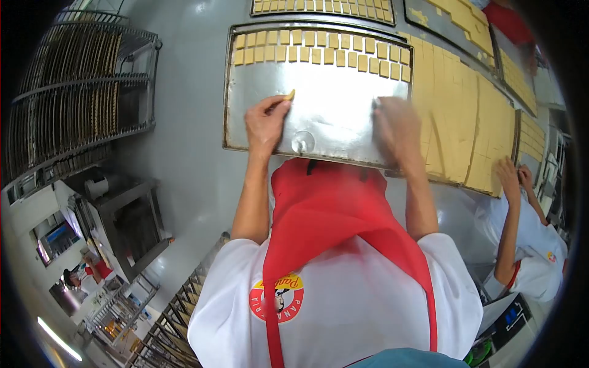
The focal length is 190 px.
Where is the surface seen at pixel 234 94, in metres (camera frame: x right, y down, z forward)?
(-0.131, -0.234, 0.406)

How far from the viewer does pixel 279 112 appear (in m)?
0.353

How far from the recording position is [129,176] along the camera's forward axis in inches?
65.48

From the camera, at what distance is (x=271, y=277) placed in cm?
21.6

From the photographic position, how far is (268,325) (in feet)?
0.530

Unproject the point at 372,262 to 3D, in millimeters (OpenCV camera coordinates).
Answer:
(106, 90, 207)

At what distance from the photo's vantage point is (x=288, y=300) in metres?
0.183

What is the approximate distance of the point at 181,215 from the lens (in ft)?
7.089

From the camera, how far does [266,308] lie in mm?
179

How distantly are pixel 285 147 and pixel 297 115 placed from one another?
8.4cm

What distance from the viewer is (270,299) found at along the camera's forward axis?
0.189 m

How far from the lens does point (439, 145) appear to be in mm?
388

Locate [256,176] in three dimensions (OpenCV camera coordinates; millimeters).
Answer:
(-62, -27, 364)
